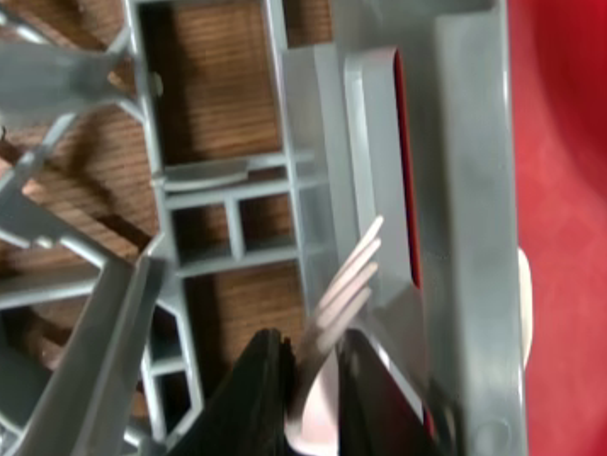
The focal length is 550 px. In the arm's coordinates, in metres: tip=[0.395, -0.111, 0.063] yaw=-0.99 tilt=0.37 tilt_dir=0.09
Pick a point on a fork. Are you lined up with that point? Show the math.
Fork: pixel (340, 300)
Where the gripper would land: (310, 356)
Offset right in the picture ≈ 0.006 m
Offset up in the picture ≈ 0.008 m
Picture right, in the arm's axes = (cos(yaw), sin(yaw)) = (cos(-0.99), sin(-0.99)) = (0.549, -0.836)
Picture up, in the arm's axes = (-sin(yaw), cos(yaw)) = (0.836, 0.549)
Move = offset right × picture right + offset up × picture up = 0.006 × (0.549, -0.836) + 0.008 × (0.836, 0.549) = (0.010, -0.001) m
Target = tip + move = (0.395, -0.111) + (0.010, -0.001) = (0.405, -0.112) m
Distance to move = √(0.010² + (-0.001)²) = 0.010 m
Lined up (within 0.02 m)? 0.010 < 0.02, so yes
